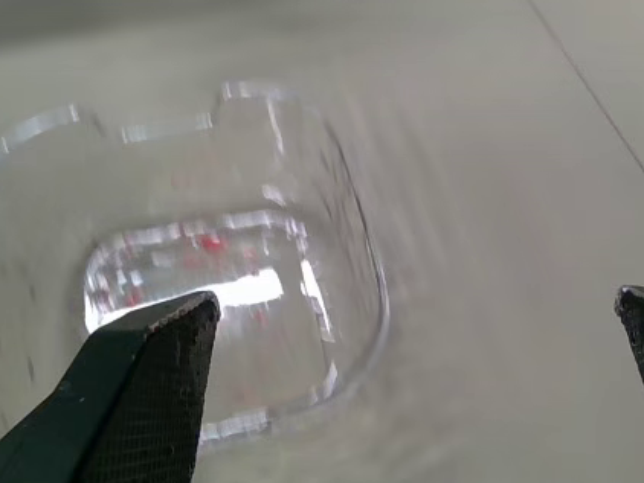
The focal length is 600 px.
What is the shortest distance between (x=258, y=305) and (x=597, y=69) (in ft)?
0.859

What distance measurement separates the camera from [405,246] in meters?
0.306

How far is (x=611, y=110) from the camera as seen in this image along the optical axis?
356 millimetres

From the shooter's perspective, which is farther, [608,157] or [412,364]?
[608,157]

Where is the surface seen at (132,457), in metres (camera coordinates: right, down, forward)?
(-0.021, 0.024, 0.067)

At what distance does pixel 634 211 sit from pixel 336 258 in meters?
0.166

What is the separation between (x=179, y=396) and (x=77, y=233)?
0.842ft

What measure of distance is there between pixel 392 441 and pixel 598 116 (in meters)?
0.233

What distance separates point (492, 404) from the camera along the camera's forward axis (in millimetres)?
264

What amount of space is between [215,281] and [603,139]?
236mm

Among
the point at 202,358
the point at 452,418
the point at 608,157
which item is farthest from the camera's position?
the point at 608,157

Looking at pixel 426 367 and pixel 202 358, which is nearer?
pixel 202 358

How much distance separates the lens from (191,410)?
3.51 inches

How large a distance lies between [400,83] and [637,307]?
295 millimetres

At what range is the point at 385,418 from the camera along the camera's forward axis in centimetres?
26.4

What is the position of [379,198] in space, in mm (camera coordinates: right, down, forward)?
(31, -23, 321)

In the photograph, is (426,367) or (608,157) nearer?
(426,367)

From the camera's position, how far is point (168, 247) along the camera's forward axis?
31.2 cm

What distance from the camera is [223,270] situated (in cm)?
30.5

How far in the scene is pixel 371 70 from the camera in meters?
0.374

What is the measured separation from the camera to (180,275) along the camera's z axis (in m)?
0.305

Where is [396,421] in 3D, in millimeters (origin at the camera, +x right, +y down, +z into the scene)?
(33, 80, 263)

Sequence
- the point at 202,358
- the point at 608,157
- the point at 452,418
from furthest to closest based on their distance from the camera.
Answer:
the point at 608,157, the point at 452,418, the point at 202,358
